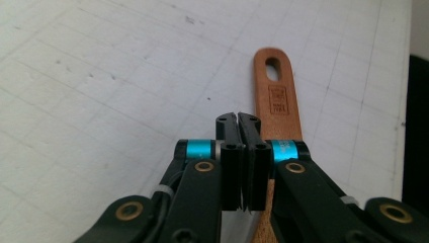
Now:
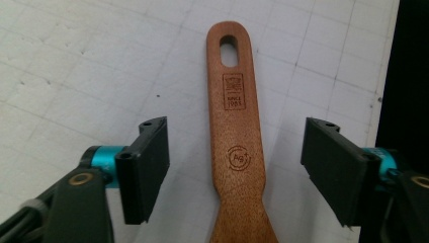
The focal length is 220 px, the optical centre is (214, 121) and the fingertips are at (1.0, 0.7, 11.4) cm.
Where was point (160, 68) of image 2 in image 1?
[211, 77]
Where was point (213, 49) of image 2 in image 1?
[260, 66]
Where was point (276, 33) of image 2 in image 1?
[310, 63]
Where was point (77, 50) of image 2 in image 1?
[141, 55]
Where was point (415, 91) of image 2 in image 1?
out of view
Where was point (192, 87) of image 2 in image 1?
[239, 95]
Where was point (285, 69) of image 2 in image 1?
[319, 90]
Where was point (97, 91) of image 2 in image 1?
[155, 89]
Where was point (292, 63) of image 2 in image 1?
[324, 86]
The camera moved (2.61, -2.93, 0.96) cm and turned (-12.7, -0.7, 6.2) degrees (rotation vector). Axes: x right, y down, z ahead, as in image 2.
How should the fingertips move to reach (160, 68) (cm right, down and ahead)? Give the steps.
Match in image 1: (211, 77)
Lens distortion: small
With the camera's turn undone = (211, 77) rotated by (12.7, 0.7, -6.2) degrees = (206, 24)
Disparity in x = 206 − 160 = 46 px
Pixels from centre = 206 − 214 = -8 px
Depth = (focal length × move right − pixels from centre × move ahead) / disparity = (220 × 2.61 − (-8) × 0.96) / 46 = (574.2 − (-7.68)) / 46 = 581.88 / 46 = 12.6 cm
Right of the camera = (x − centre x) × depth / focal length = (160 − 214) × 12.6 / 220 = -3.1 cm
Down from the camera = (y − centre y) × depth / focal length = (68 − 121) × 12.6 / 220 = -3.0 cm
From the fingertips = (right, down, depth) − fingertips = (-3.1, -3.0, 12.6) − (1.0, 0.7, 11.4) = (-4.1, -3.7, 1.2) cm
Between the fingers? no
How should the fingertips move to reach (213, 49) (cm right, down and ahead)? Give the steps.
Match in image 1: (260, 66)
Lens distortion: small
With the camera's turn undone = (260, 66) rotated by (12.7, 0.7, -6.2) degrees = (257, 5)
Disparity in x = 257 − 213 = 44 px
Pixels from centre = 257 − 214 = 43 px
Depth = (focal length × move right − pixels from centre × move ahead) / disparity = (220 × 2.61 − 43 × 0.96) / 44 = (574.2 − 41.28) / 44 = 532.92 / 44 = 12.1 cm
Right of the camera = (x − centre x) × depth / focal length = (213 − 214) × 12.1 / 220 = -0.1 cm
Down from the camera = (y − centre y) × depth / focal length = (49 − 121) × 12.1 / 220 = -4.0 cm
From the fingertips = (right, down, depth) − fingertips = (-0.1, -4.0, 12.1) − (1.0, 0.7, 11.4) = (-1.1, -4.7, 0.7) cm
Between the fingers? no
